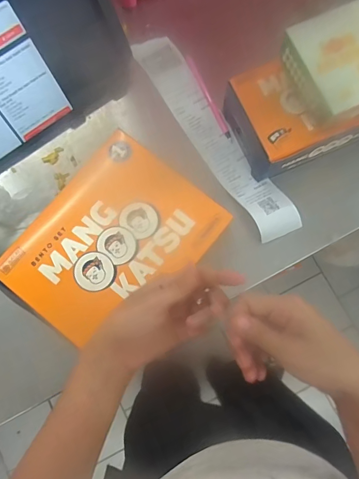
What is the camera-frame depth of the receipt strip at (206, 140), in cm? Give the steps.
Edges: (147, 41), (286, 234)
Real size across the view ≈ 30.0 cm
Size in pixels = sqrt((286 - 147)^2 + (234 - 41)^2) = 238 px
Focal length ≈ 370 px
Depth = focal length * real size / size in pixels = 370 * 30.0 / 238 = 46.6 cm
